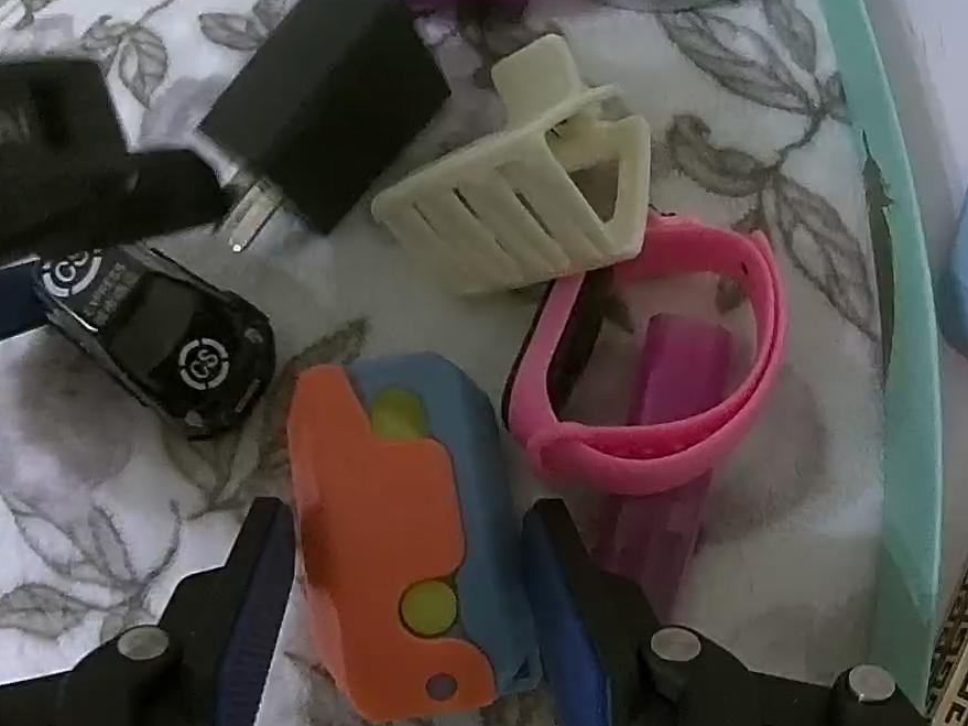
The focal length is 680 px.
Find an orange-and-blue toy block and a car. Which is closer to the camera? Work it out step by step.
Orange-and-blue toy block: pixel (401, 532), depth ≈ 11.9 cm
Car: pixel (159, 332), depth ≈ 14.5 cm
Depths: 11.9 < 14.5
Answer: orange-and-blue toy block
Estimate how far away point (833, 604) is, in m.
0.114
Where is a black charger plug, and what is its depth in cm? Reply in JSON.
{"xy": [329, 111], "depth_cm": 14.0}
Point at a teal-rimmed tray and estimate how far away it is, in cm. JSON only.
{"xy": [885, 177], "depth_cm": 12.0}
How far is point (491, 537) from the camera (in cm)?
11.8
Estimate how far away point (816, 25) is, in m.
0.159
